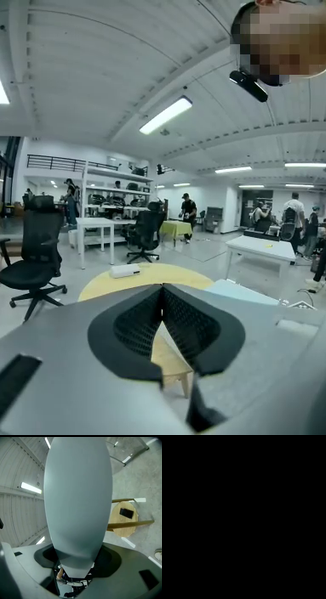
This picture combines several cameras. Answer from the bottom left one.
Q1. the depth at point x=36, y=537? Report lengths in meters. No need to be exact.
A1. about 1.8 m

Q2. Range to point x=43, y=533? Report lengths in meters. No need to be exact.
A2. about 2.4 m

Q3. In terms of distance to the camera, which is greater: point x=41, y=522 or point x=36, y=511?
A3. point x=41, y=522

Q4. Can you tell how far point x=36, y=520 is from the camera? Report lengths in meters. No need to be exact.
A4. about 1.9 m

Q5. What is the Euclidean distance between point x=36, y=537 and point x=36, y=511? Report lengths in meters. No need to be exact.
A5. about 1.3 m

